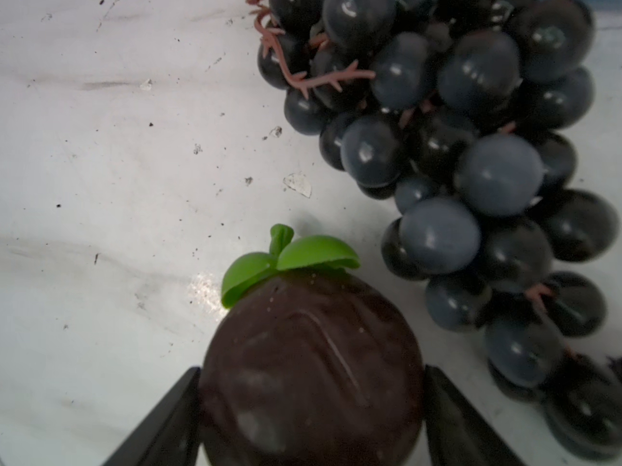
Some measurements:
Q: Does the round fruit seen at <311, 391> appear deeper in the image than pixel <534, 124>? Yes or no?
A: No.
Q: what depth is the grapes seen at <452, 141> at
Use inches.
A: Estimated at 3.2 inches.
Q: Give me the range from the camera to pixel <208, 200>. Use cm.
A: That's 14.4 centimetres.
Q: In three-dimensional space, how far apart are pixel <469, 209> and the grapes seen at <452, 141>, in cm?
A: It comes to 1.8 centimetres.
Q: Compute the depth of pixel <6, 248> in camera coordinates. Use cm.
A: 17.1 centimetres, roughly.
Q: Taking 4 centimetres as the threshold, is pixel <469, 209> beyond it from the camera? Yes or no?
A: Yes.
